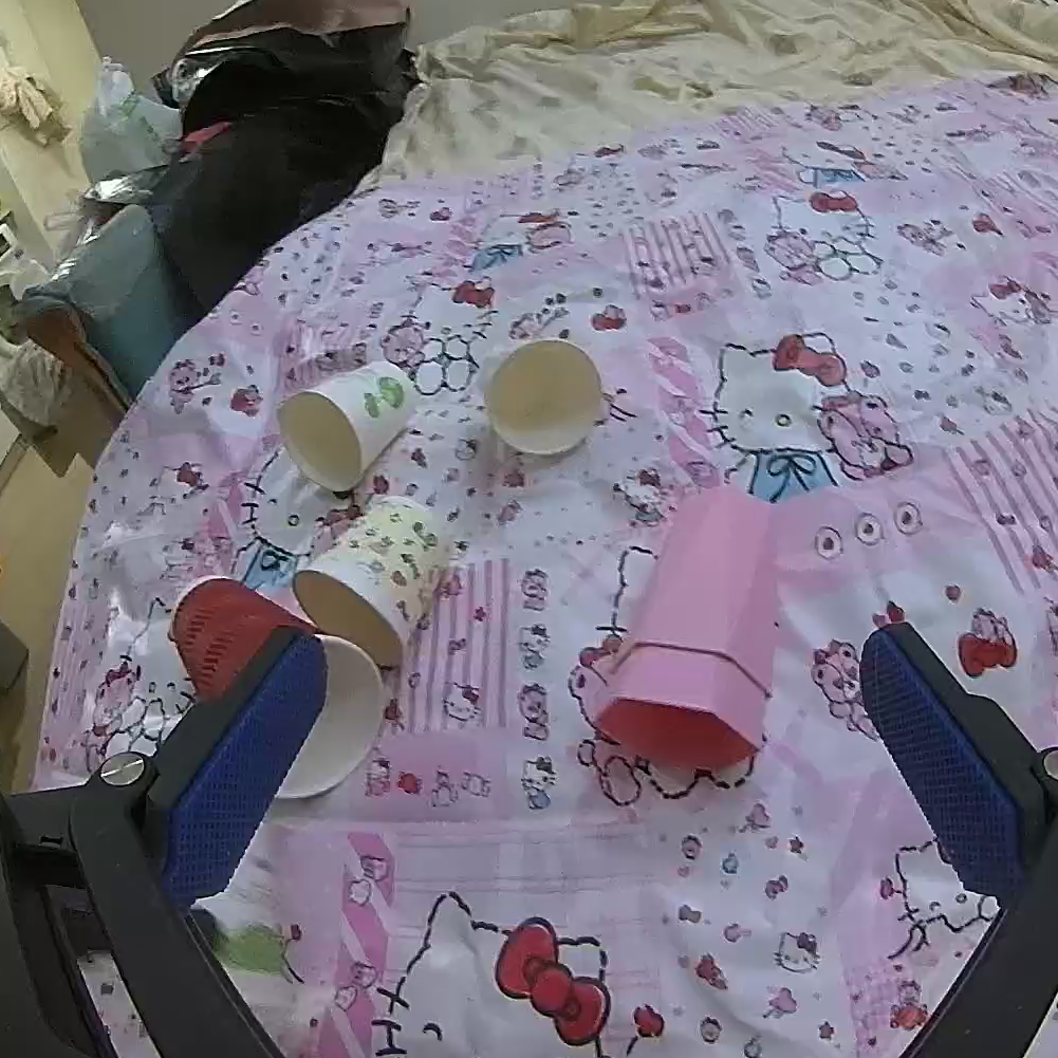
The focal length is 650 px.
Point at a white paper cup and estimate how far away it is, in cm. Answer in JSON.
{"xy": [333, 426], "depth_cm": 38.6}
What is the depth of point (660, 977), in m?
0.19
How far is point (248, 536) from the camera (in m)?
0.41
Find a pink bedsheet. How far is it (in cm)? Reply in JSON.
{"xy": [1043, 407], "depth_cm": 31.1}
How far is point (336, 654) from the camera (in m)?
0.27
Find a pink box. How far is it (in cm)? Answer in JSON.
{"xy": [685, 689], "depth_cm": 22.3}
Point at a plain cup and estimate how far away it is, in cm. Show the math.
Position in the image: (544, 403)
Edges: (485, 405), (601, 389)
Apparent size = √((601 - 485)² + (405 - 389)²) = 117 px
Real size ≈ 7.1 cm
Distance from the camera = focal length · real size / apparent size = 650 · 7.1 / 117 = 39.4 cm
